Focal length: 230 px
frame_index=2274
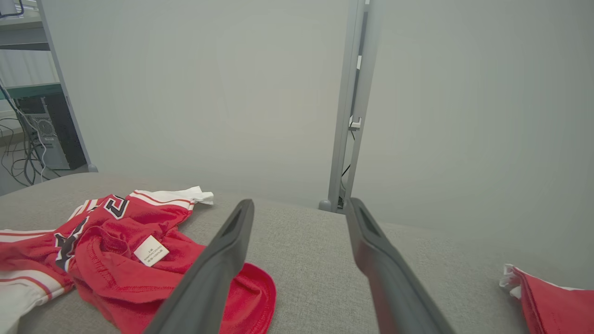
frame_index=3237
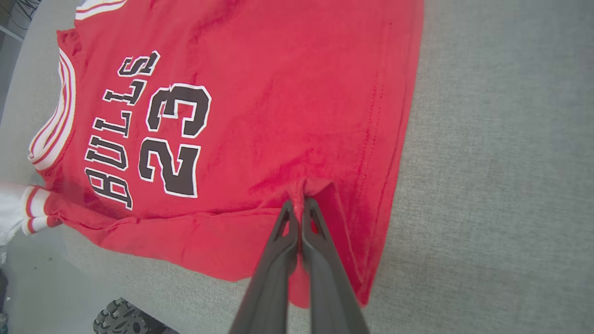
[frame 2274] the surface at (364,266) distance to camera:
84 mm
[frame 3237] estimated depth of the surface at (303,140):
152 mm
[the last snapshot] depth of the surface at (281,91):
160 mm
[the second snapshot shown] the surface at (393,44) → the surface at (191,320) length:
243 mm
